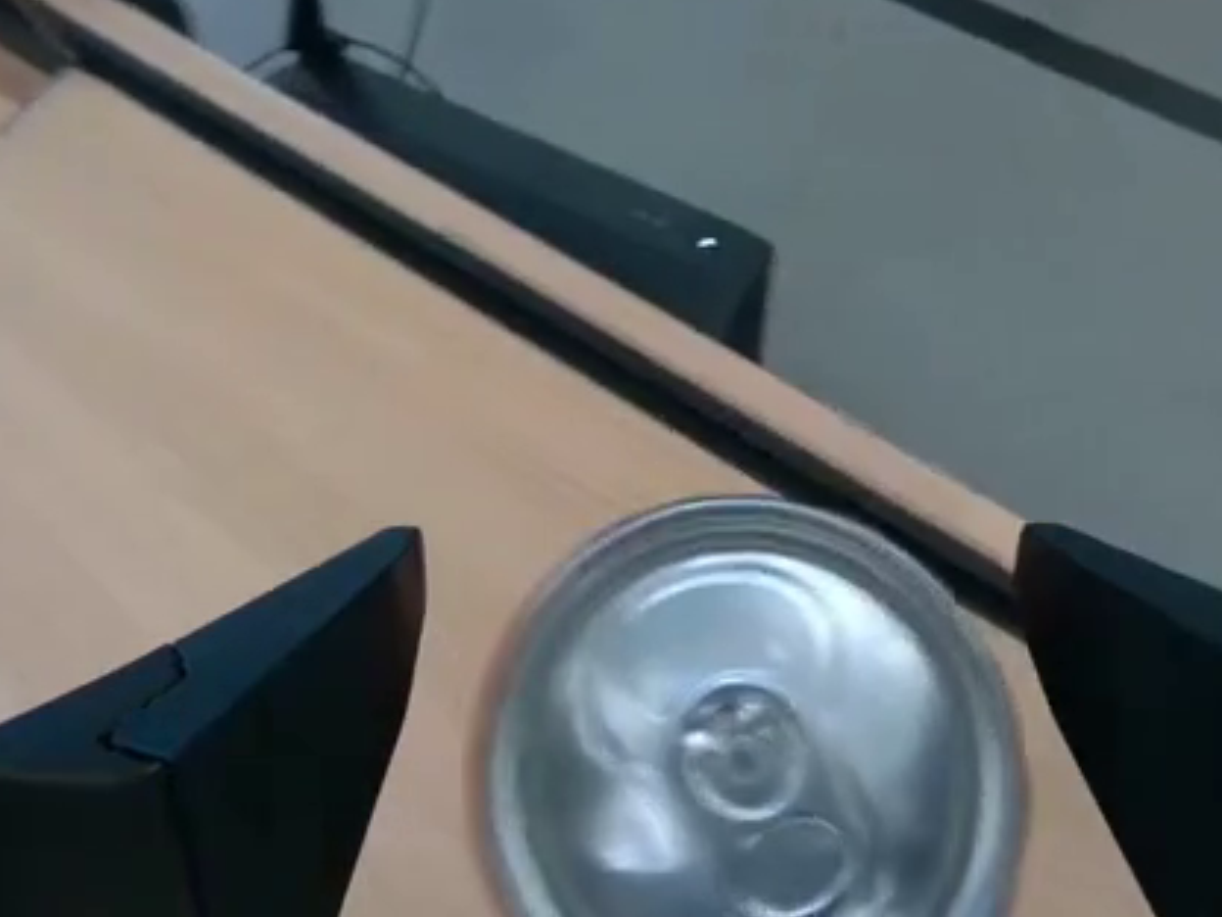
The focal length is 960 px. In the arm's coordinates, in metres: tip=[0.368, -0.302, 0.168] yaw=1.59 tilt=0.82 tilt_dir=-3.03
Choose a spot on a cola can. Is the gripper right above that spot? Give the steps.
Cola can: pixel (750, 745)
Where the gripper would land: (739, 698)
Gap right in the picture ≈ 0.002 m
Gap up in the picture ≈ -0.009 m
Picture right, in the arm's axes = (cos(yaw), sin(yaw)) = (cos(1.59), sin(1.59)) = (-0.019, 1.000)
Picture up, in the arm's axes = (-sin(yaw), cos(yaw)) = (-1.000, -0.019)
Move = gap right × picture right + gap up × picture up = 0.002 × (-0.019, 1.000) + (-0.009) × (-1.000, -0.019) = (0.009, 0.002) m
Target = tip + move = (0.368, -0.302) + (0.009, 0.002) = (0.377, -0.300) m
Distance to move = √(0.009² + 0.002²) = 0.009 m
Lined up (within 0.02 m)? 0.009 < 0.02, so yes
